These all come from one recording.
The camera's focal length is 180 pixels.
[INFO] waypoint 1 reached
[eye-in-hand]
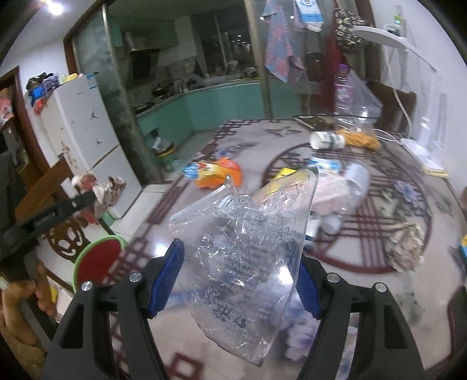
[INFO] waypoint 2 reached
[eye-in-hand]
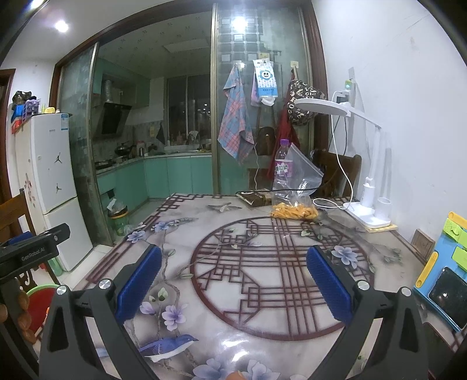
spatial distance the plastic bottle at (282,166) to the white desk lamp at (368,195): 37.0 cm
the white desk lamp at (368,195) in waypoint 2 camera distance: 55.5 cm
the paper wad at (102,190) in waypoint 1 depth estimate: 19.1 cm
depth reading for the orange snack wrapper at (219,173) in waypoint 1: 37.0 cm
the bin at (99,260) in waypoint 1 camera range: 45.6 cm
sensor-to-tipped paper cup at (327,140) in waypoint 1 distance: 43.3 cm
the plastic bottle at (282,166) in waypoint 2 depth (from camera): 59.1 cm
